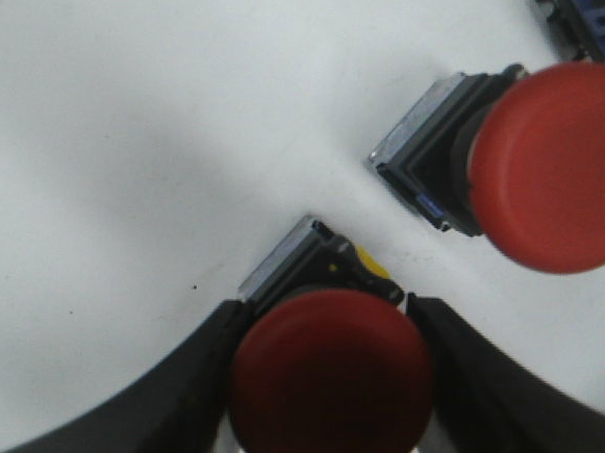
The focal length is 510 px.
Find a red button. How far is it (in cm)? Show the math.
Pixel: (563, 175)
Edge pixels: (564, 64), (564, 272)
Apparent size = 272 - 64 = 208 px
Physical size ≈ 3.8 cm
Depth = focal length · physical size / apparent size = 510 · 3.8 / 208 = 9.3 cm
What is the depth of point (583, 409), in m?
0.074
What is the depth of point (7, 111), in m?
0.144
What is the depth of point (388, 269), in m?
0.170
